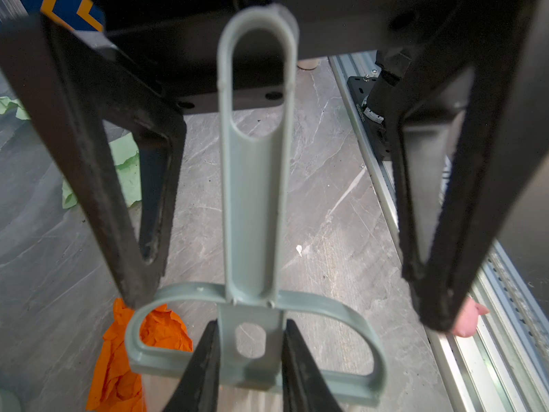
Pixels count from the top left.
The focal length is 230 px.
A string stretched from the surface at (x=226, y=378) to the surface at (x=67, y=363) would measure 0.201 metres.
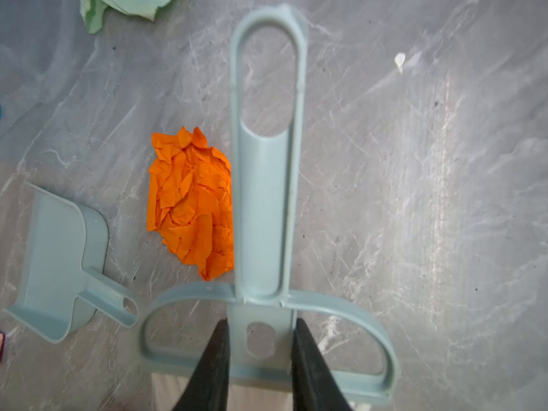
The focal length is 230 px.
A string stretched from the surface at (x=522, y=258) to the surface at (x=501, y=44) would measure 0.133 metres.
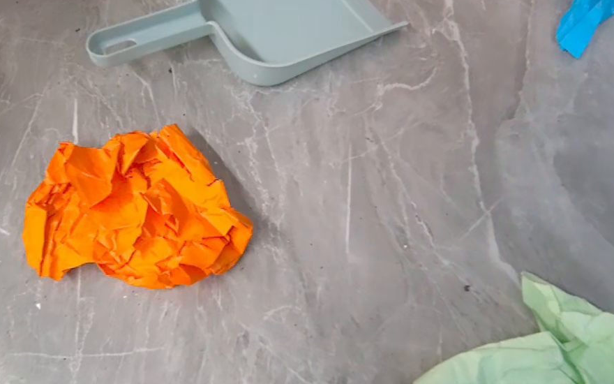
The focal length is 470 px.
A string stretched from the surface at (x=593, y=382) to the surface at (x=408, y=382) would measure 0.076 metres.
